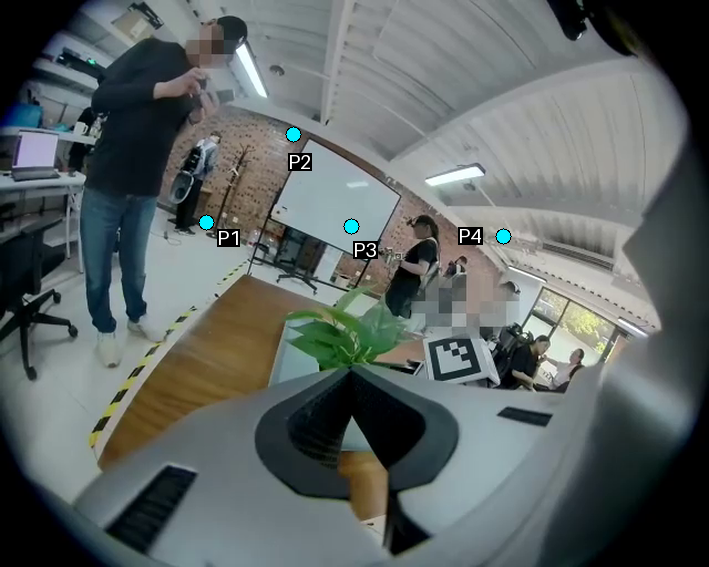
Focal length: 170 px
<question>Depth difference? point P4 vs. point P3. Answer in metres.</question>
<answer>1.67 metres</answer>
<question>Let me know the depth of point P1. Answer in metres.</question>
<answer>2.70 metres</answer>
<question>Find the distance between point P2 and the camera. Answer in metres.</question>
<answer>2.55 metres</answer>
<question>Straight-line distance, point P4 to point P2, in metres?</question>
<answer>5.63 metres</answer>
